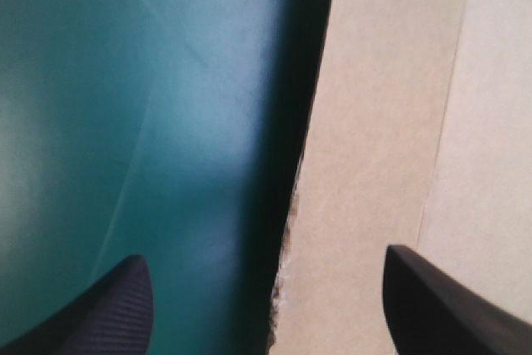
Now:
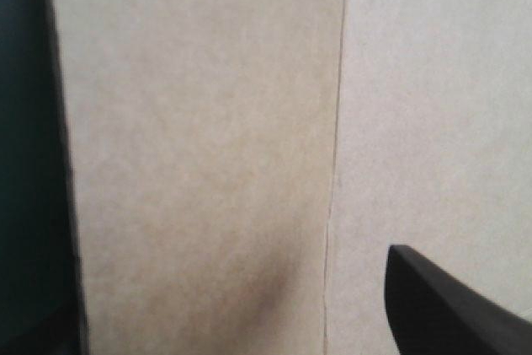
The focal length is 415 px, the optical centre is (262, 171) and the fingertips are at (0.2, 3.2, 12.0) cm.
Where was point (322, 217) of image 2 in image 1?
[422, 195]
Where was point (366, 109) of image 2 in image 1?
[462, 133]
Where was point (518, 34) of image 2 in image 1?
out of view
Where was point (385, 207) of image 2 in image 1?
[469, 206]
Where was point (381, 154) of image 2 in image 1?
[469, 167]
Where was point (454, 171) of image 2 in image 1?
[527, 197]
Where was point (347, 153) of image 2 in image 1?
[445, 158]
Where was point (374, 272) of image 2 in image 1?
[454, 253]
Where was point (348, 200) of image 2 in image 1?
[442, 191]
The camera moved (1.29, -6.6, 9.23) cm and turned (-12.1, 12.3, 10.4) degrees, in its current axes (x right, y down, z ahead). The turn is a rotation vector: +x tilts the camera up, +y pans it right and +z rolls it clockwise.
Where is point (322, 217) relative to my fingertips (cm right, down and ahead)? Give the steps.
Same point in image 1: (422, 195)
Lens distortion: small
With the camera's turn undone = (422, 195) rotated by (12.1, -12.3, -10.4) degrees = (322, 88)
Disparity in y = 88 - 217 = -129 px
Pixels from centre = 88 - 171 = -83 px
Depth = (focal length * move down - pixels from centre * move ahead) / disparity = (415 * (-6.6) - (-83) * 9.23) / (-129) = (-2739 - (-766.09)) / (-129) = -1972.91 / (-129) = 15.3 cm
Right of the camera = (x - centre x) * depth / focal length = (322 - 262) * 15.3 / 415 = 2.2 cm
Down from the camera = (y - centre y) * depth / focal length = (217 - 171) * 15.3 / 415 = 1.7 cm
Offset = (right, down, depth) - fingertips = (2.2, 1.7, 15.3) - (0.2, 3.2, 12.0) = (2.0, -1.5, 3.3) cm
Would the fingertips close on that exact spot? no
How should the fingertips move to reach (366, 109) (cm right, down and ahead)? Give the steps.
Same point in image 1: (462, 133)
Lens distortion: small
With the camera's turn undone = (462, 133) rotated by (12.1, -12.3, -10.4) degrees = (351, 21)
Disparity in y = 21 - 109 = -88 px
Pixels from centre = 21 - 171 = -150 px
Depth = (focal length * move down - pixels from centre * move ahead) / disparity = (415 * (-6.6) - (-150) * 9.23) / (-88) = (-2739 - (-1384.5)) / (-88) = -1354.5 / (-88) = 15.4 cm
Right of the camera = (x - centre x) * depth / focal length = (366 - 262) * 15.4 / 415 = 3.9 cm
Down from the camera = (y - centre y) * depth / focal length = (109 - 171) * 15.4 / 415 = -2.3 cm
Offset = (right, down, depth) - fingertips = (3.9, -2.3, 15.4) - (0.2, 3.2, 12.0) = (3.7, -5.5, 3.4) cm
Would the fingertips close on that exact spot? no
